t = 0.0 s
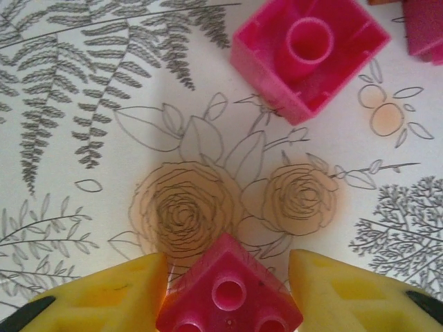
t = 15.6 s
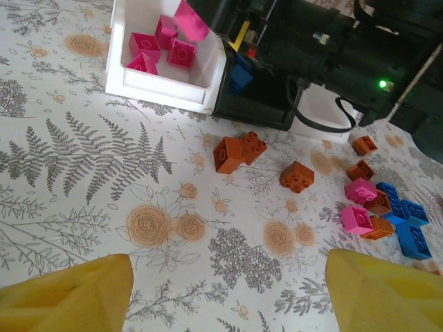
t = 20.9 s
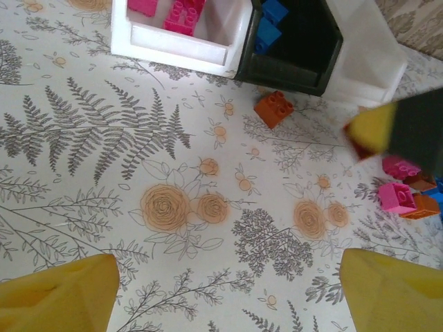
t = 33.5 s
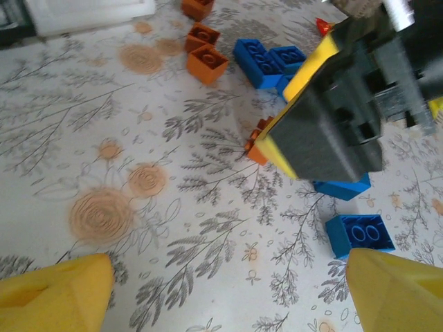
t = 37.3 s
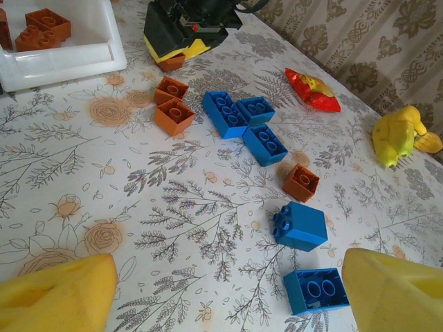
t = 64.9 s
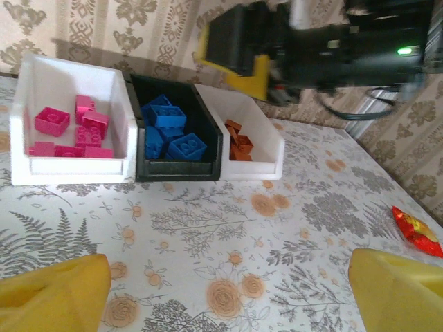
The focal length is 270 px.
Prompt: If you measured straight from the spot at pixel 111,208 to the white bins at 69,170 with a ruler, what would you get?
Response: Roughly 6.4 centimeters

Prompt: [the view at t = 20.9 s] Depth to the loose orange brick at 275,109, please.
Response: Roughly 29.6 centimeters

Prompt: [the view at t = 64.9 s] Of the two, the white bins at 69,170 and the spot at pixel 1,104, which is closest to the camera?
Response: The white bins at 69,170

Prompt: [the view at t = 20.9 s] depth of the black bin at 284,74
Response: Roughly 30.2 centimeters

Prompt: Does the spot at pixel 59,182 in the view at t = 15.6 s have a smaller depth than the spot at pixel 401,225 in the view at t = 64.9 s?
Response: Yes

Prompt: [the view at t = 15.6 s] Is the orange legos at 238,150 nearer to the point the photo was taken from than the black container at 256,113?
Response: Yes

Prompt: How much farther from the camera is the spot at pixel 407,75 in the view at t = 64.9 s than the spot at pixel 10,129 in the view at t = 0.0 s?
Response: 11.1 centimeters

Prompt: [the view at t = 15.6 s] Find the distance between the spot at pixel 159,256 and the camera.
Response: Roughly 23.6 centimeters

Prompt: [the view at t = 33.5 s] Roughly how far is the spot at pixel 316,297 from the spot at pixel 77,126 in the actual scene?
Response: Roughly 22.7 centimeters

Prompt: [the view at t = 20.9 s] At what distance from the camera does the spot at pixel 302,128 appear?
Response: Roughly 33.1 centimeters

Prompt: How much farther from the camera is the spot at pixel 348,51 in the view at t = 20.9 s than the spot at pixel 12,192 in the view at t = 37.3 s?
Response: 22.8 centimeters

